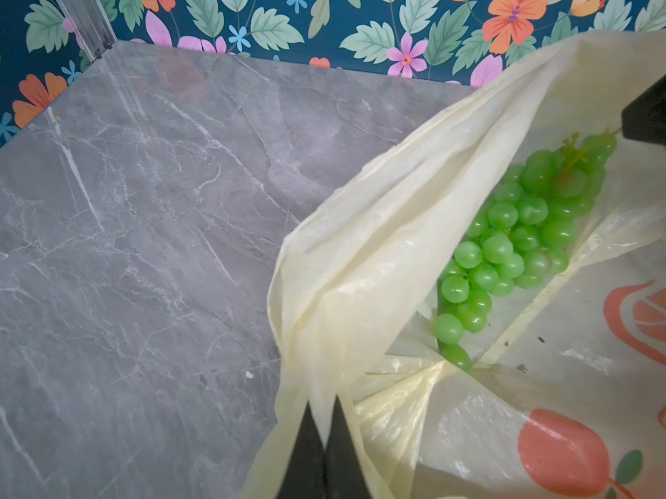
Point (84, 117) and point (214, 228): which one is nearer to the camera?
Point (214, 228).
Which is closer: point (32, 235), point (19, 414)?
Point (19, 414).
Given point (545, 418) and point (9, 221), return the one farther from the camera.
Point (9, 221).
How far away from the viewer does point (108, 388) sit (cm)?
Approximately 17.7 cm.
